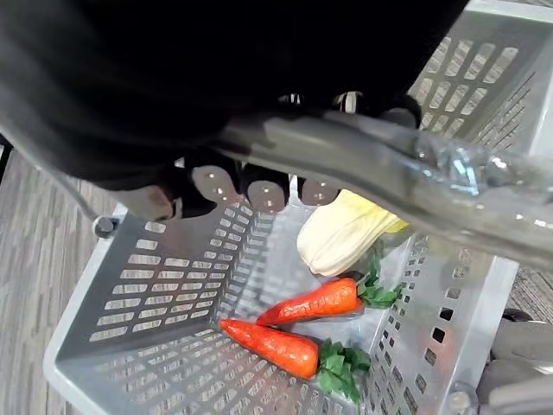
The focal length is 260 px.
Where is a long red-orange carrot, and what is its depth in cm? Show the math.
Location: (334, 298)
Edge pixels: (257, 319), (357, 292)
Apparent size = √((357 − 257)² + (319 − 292)²) = 104 px
Real size ≈ 13.0 cm
Depth = focal length × real size ÷ apparent size = 260 × 13.0 ÷ 104 = 32.5 cm
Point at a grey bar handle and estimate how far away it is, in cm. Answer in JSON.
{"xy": [480, 198], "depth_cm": 5.7}
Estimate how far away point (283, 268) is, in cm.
36.3
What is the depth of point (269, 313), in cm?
33.3
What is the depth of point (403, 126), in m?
0.063
